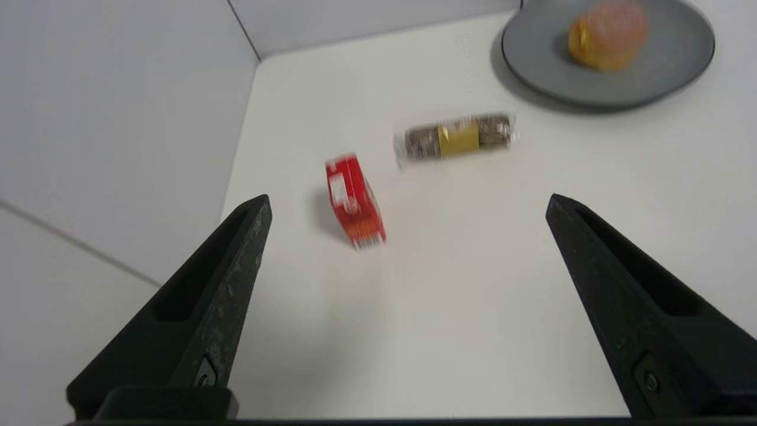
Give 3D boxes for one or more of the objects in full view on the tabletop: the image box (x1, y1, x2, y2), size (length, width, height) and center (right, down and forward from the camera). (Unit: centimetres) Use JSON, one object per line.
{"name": "red box", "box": [326, 153, 386, 249], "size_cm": [4.9, 3.5, 9.0], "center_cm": [-1.8, -0.5, 36.7]}
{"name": "wrapped snack bar", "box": [395, 113, 515, 164], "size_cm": [12.9, 3.9, 3.4], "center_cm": [8.2, -8.2, 42.2]}

